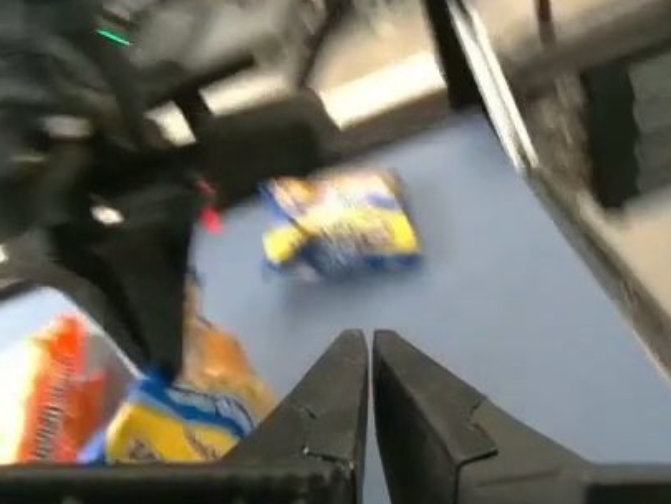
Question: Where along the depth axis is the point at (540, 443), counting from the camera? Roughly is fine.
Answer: Maybe 6 centimetres.

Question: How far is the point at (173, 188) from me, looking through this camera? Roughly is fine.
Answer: 20 centimetres or so.

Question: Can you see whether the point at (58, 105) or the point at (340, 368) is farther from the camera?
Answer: The point at (58, 105) is the more distant one.

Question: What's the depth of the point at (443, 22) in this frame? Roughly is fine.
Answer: The point at (443, 22) sits about 48 centimetres away.

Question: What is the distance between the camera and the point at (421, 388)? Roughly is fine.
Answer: About 8 centimetres from the camera.

